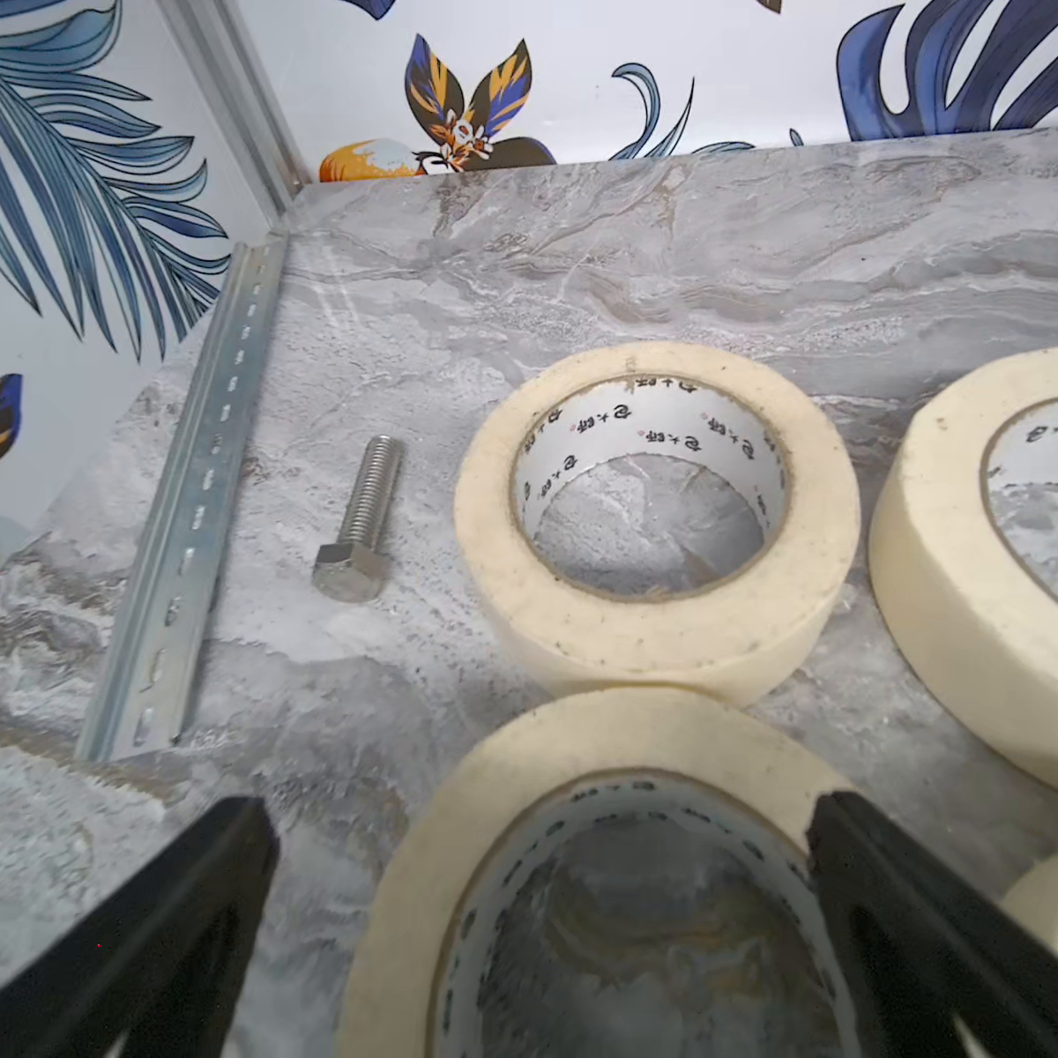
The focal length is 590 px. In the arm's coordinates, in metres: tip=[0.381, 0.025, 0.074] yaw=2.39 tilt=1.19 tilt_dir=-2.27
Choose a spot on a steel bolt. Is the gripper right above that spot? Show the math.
Steel bolt: at (358, 517)
Spot straight below the gripper: (576, 903)
Offset right in the image ≈ -0.071 m
Offset up in the image ≈ 0.109 m
Image right, in the arm's axes = (cos(yaw), sin(yaw)) = (cos(2.39), sin(2.39)) = (-0.731, 0.683)
Image up, in the arm's axes = (-sin(yaw), cos(yaw)) = (-0.683, -0.731)
Move = offset right × image right + offset up × image up = -0.071 × (-0.731, 0.683) + 0.109 × (-0.683, -0.731) = (-0.023, -0.128) m
New position = tip + move = (0.381, 0.025) + (-0.023, -0.128) = (0.358, -0.103) m
Distance to move = √((-0.023)² + (-0.128)²) = 0.130 m
Lined up (within 0.02 m)? 0.130 ≥ 0.02, so no
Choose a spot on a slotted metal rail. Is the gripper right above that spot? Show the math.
Slotted metal rail: at (191, 514)
Spot straight below the gripper: (576, 903)
Offset right in the image ≈ -0.152 m
Offset up in the image ≈ 0.130 m
Image right, in the arm's axes = (cos(yaw), sin(yaw)) = (cos(2.39), sin(2.39)) = (-0.731, 0.683)
Image up, in the arm's axes = (-sin(yaw), cos(yaw)) = (-0.683, -0.731)
Move = offset right × image right + offset up × image up = -0.152 × (-0.731, 0.683) + 0.130 × (-0.683, -0.731) = (0.022, -0.199) m
New position = tip + move = (0.381, 0.025) + (0.022, -0.199) = (0.403, -0.174) m
Distance to move = √(0.022² + (-0.199)²) = 0.200 m
Lined up (within 0.02 m)? 0.200 ≥ 0.02, so no
